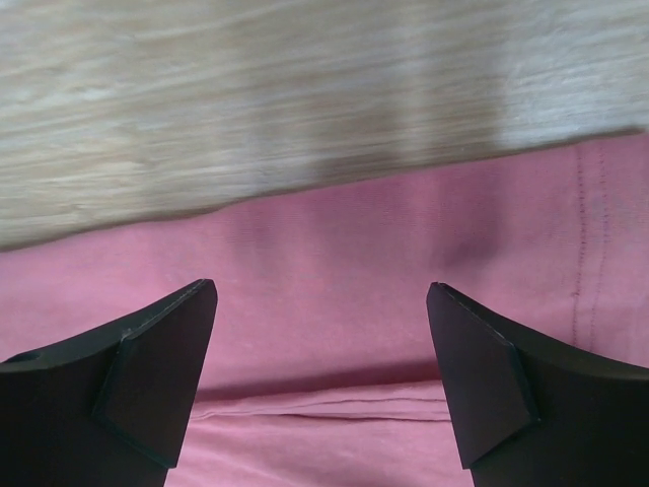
[request] Say the depth of the cloth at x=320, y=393.
[reply] 207 mm
